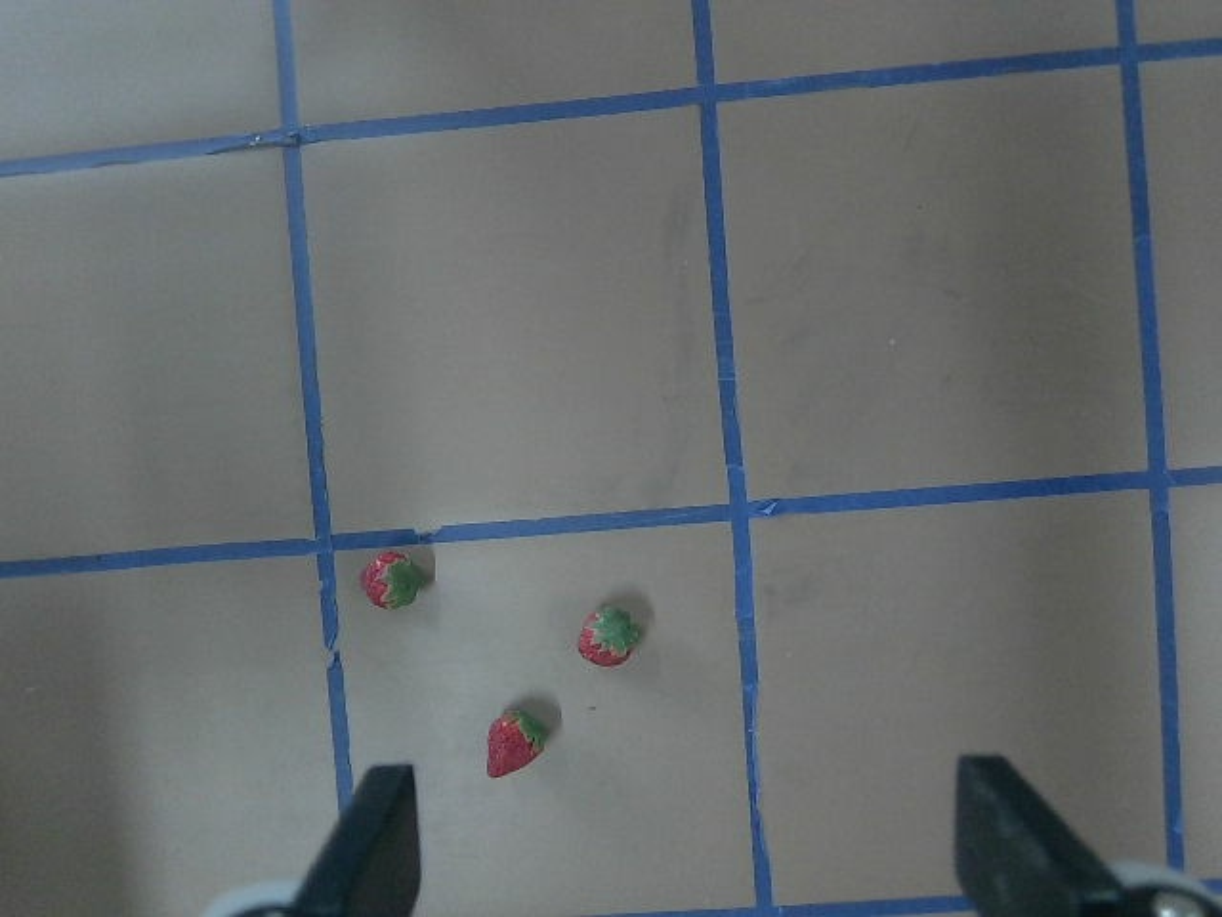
From the image, the width of the sharp strawberry at (392, 581) is estimated at 3.0 cm.
